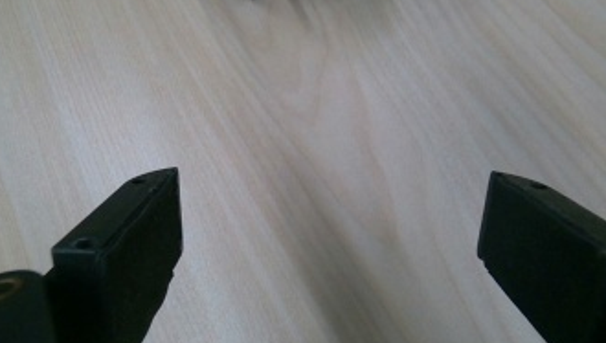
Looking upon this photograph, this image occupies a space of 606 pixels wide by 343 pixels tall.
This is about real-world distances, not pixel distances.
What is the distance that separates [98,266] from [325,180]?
0.363 ft

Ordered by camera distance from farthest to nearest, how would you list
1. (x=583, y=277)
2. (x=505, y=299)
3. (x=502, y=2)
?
(x=502, y=2), (x=505, y=299), (x=583, y=277)

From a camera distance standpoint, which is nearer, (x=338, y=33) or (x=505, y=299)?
(x=505, y=299)

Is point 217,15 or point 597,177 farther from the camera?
point 217,15

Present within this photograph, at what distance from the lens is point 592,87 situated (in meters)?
0.156

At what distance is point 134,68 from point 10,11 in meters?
0.074

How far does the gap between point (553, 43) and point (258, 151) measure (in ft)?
0.414

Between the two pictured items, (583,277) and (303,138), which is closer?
(583,277)

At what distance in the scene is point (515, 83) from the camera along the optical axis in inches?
6.25

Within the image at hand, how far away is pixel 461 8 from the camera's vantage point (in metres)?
0.167

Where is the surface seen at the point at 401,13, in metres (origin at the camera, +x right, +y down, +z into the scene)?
(0.042, -0.067, 0.168)

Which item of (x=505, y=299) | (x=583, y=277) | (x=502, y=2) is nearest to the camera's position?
(x=583, y=277)

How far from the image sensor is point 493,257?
0.087 m

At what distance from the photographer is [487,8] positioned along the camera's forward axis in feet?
0.544

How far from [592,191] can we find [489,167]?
3.6cm

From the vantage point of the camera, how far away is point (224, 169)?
161 millimetres

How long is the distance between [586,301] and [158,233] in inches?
2.89

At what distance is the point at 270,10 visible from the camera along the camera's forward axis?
173 millimetres

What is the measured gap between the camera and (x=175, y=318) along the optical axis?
151mm

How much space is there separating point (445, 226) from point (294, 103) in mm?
75

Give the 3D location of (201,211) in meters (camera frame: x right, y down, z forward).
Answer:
(-0.041, 0.016, 0.158)

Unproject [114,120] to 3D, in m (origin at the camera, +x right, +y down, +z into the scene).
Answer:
(-0.081, -0.022, 0.169)

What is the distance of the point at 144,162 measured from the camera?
164 mm
